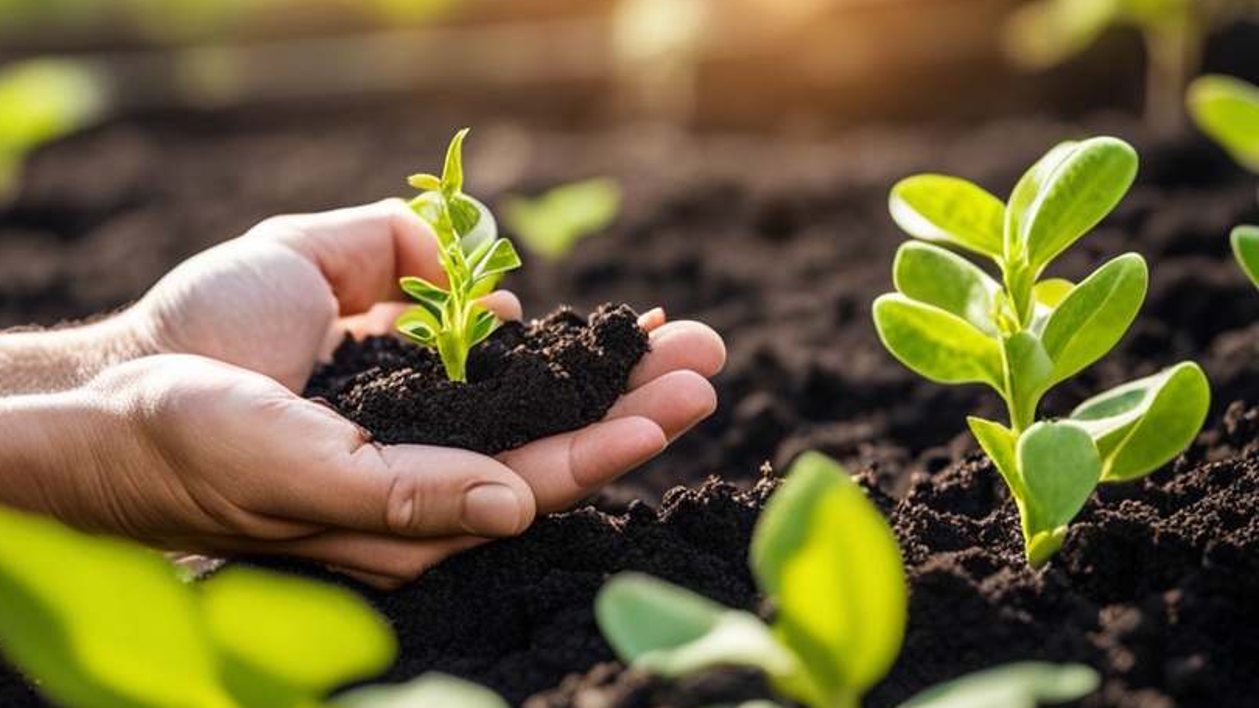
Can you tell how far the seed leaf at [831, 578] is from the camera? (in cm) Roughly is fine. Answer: Around 55 cm.
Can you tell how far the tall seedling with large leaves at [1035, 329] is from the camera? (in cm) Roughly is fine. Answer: Around 71 cm.
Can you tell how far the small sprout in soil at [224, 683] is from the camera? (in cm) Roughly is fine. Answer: Around 53 cm.
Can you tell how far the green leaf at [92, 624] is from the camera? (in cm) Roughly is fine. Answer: Around 52 cm.
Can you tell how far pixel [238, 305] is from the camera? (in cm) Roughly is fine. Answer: Around 83 cm.
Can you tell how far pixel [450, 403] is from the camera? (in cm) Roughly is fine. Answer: Around 73 cm.
